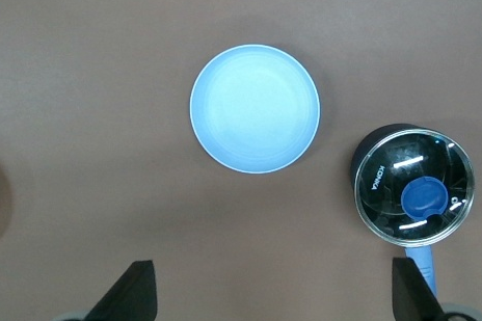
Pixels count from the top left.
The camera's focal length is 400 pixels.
- Can I get the width of the blue plate? Report lengths in centimeters. No need to be exact.
= 20
- Distance of the blue plate from the lens? Report lengths in centimeters. No need to be exact.
= 64
